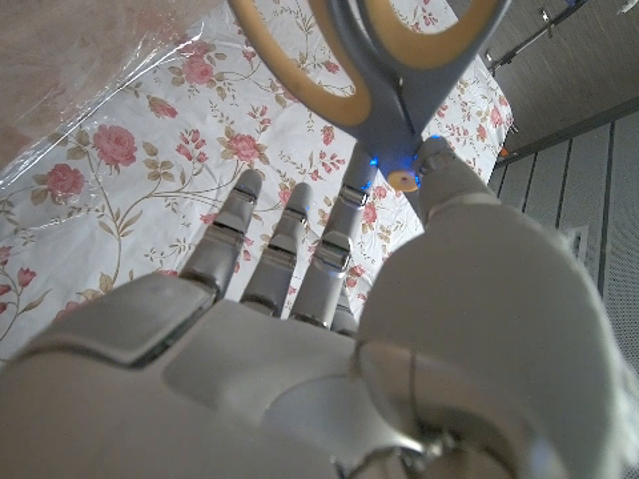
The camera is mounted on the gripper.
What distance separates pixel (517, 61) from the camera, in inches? Approx. 66.9 in.
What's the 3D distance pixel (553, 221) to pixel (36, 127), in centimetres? Approx. 197.1 cm.
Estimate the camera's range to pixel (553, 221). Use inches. Approx. 60.1 in.
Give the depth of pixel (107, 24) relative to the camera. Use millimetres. Approx. 406 mm.
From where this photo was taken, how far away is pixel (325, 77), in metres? Approx. 0.739 m.
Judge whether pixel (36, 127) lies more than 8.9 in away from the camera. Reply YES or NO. YES.
